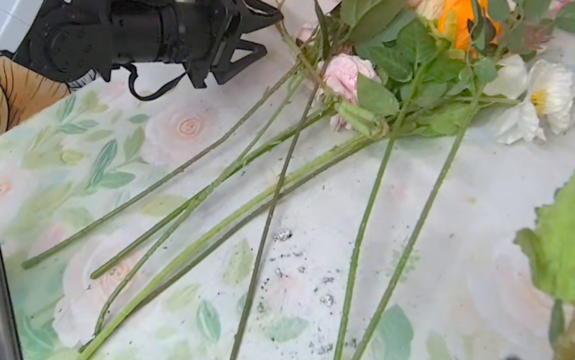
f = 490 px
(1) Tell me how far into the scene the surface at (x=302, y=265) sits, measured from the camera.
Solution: 17 inches.
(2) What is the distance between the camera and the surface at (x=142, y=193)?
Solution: 20 inches.
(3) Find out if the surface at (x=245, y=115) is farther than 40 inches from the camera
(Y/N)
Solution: N.
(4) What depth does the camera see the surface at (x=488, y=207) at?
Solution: 17 inches.
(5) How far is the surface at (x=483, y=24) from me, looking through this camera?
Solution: 18 inches.
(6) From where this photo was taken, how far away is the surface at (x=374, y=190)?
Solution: 17 inches.
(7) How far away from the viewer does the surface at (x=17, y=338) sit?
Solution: 18 inches.
